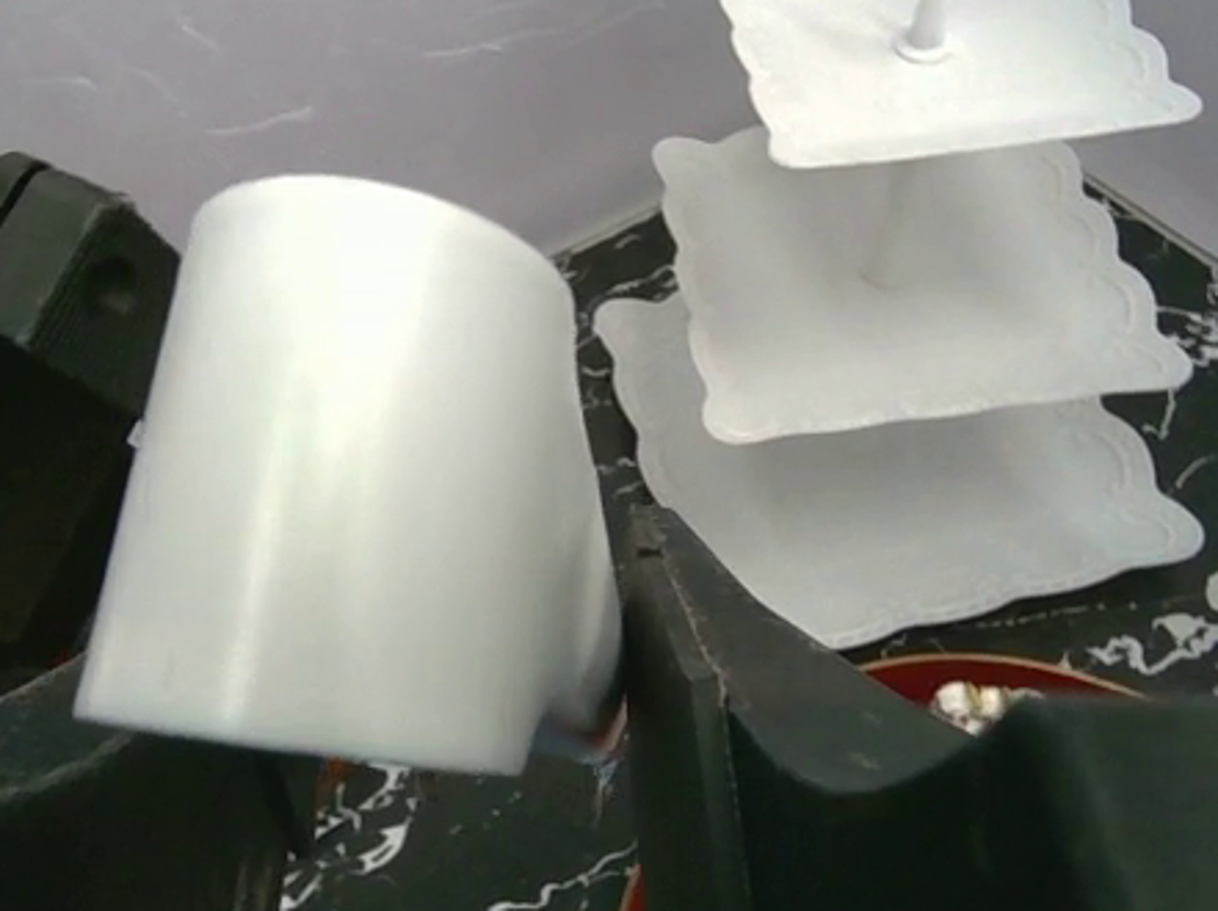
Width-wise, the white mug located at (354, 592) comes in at 4 centimetres.
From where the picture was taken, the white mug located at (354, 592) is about 8 centimetres away.
